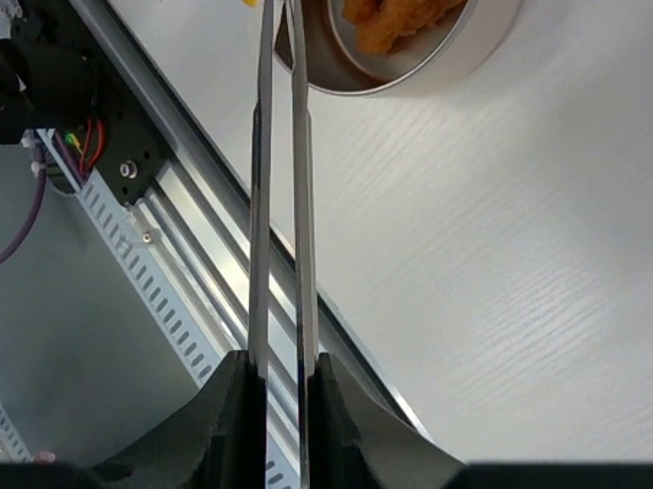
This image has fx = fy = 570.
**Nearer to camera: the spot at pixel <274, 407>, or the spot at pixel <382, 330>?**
spot at pixel <382, 330>

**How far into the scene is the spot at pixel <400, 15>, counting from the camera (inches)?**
11.0

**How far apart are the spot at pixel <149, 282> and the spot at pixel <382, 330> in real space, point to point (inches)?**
8.3

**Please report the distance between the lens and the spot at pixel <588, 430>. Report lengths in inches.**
11.4

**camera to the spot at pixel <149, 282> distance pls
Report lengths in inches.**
18.0

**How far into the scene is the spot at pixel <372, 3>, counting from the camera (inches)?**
11.5

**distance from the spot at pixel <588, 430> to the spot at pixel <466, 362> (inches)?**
2.7

